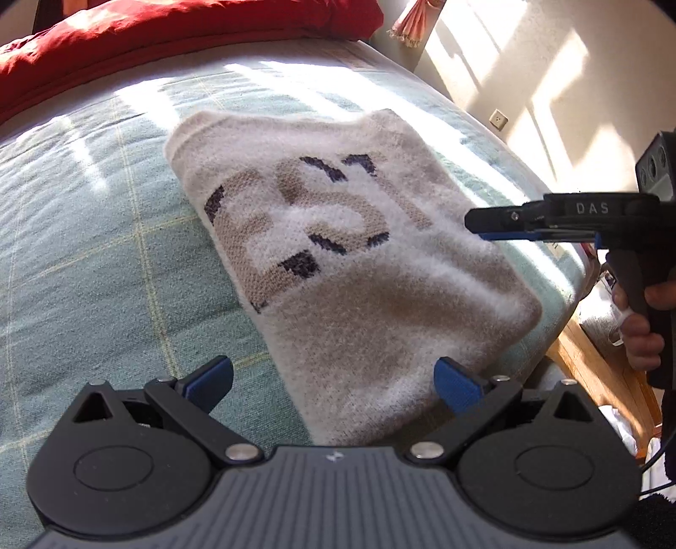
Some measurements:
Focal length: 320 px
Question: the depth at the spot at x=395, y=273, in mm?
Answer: 204 millimeters from the camera.

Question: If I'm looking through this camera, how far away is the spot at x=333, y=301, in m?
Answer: The spot at x=333, y=301 sits about 0.192 meters away.

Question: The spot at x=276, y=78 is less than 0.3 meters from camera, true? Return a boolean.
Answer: false

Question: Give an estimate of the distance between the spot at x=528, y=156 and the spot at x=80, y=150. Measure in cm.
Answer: Around 168.5 centimeters.

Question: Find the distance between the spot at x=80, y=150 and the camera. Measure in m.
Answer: Estimated at 0.311 meters.

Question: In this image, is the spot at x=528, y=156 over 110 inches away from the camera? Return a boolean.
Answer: false

